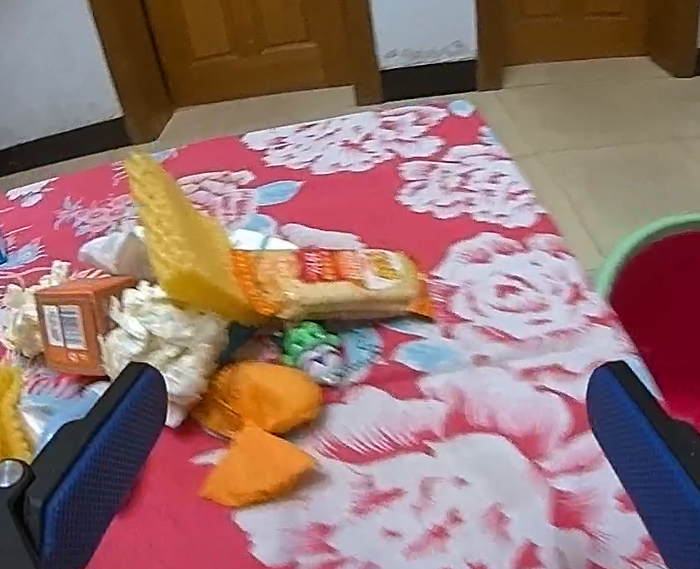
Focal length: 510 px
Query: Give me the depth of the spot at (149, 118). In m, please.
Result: 1.825 meters
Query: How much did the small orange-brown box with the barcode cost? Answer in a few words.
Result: Can't tell from the photo.
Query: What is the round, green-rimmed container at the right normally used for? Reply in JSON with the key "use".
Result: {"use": "holding things such as water, laundry or rubbish"}
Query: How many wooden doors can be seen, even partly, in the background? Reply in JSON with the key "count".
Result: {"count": 2}
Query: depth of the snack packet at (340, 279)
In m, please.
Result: 0.259 meters
